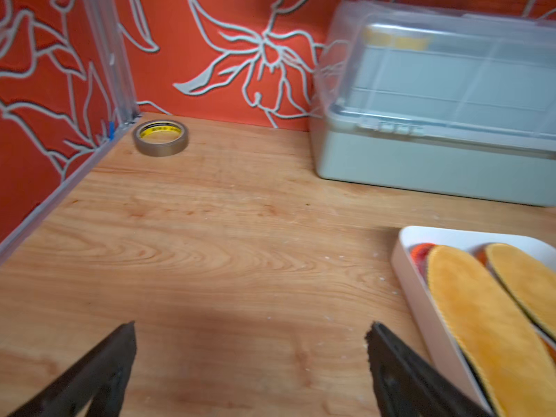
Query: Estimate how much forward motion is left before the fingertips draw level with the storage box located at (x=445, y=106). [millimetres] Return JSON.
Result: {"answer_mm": 244}
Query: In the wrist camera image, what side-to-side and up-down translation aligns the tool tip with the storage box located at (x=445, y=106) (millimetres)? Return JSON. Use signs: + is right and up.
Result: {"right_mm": 243, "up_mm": 57}
